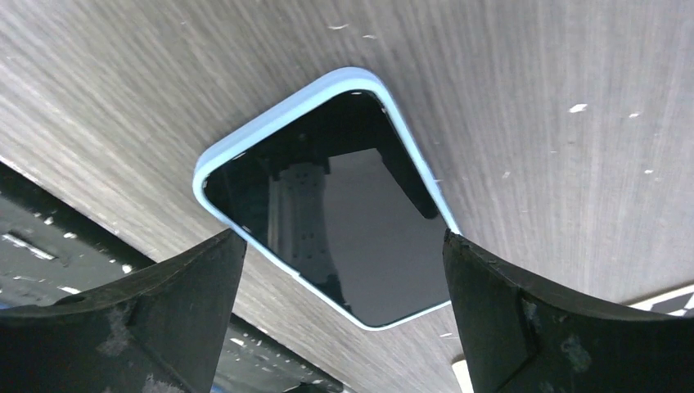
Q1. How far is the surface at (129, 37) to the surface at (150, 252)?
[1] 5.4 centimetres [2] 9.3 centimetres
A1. [2] 9.3 centimetres

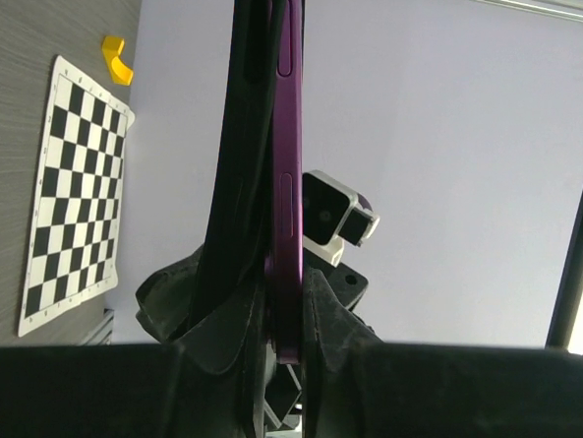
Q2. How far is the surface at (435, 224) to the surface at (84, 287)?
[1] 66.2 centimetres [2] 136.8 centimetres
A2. [1] 66.2 centimetres

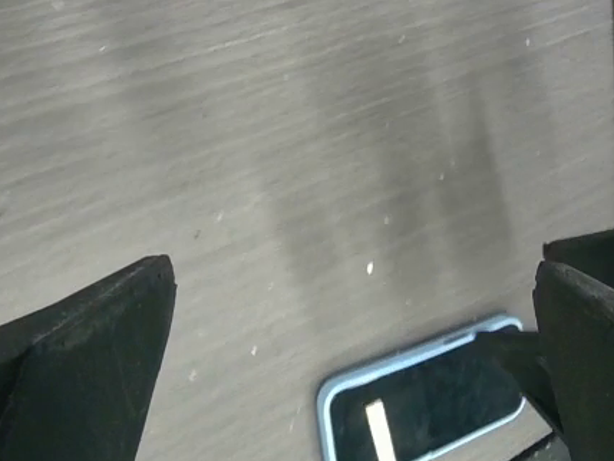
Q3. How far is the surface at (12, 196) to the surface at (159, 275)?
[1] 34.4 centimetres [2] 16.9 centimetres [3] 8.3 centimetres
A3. [2] 16.9 centimetres

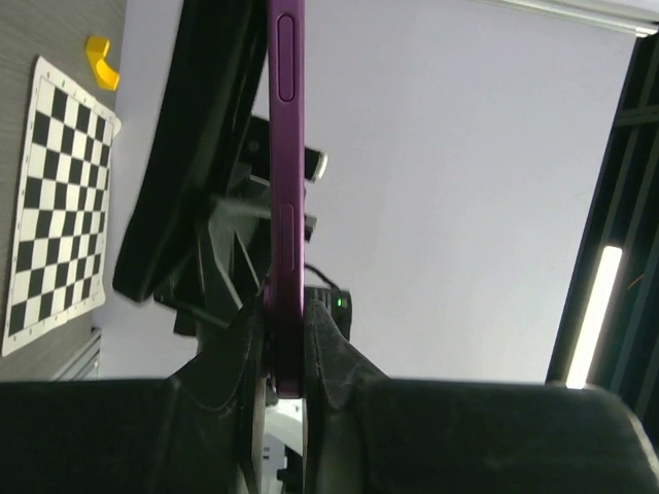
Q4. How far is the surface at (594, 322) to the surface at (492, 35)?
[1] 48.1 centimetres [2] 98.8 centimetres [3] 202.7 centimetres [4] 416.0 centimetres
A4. [3] 202.7 centimetres

